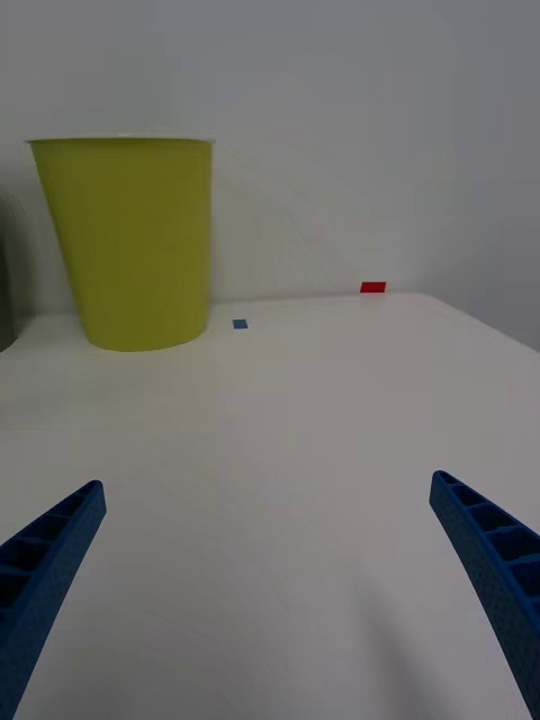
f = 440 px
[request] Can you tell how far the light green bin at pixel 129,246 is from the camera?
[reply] ~18.3 inches.
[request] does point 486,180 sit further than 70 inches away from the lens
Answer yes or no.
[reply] No.
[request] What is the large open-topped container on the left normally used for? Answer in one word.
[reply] Trash
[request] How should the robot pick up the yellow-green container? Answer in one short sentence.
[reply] Grip it gently by the rim and keep it upright in case something is inside.
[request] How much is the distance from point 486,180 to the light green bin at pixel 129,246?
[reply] ~21.6 inches.
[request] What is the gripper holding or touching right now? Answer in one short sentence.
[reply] The gripper is not holding anything.
